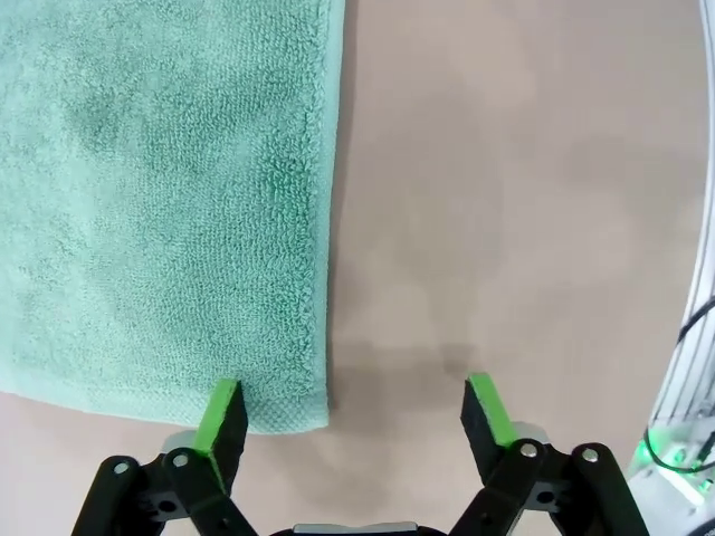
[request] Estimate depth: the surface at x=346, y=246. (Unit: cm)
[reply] 14.1 cm.
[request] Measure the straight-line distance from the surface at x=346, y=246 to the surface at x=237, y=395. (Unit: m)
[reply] 0.065 m.
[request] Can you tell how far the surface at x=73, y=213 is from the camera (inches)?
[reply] 5.3 in.
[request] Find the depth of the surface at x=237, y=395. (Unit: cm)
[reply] 13.1 cm.
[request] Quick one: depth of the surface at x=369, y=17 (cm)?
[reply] 12.1 cm.
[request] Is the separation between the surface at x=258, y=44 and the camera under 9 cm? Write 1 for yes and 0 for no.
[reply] 0
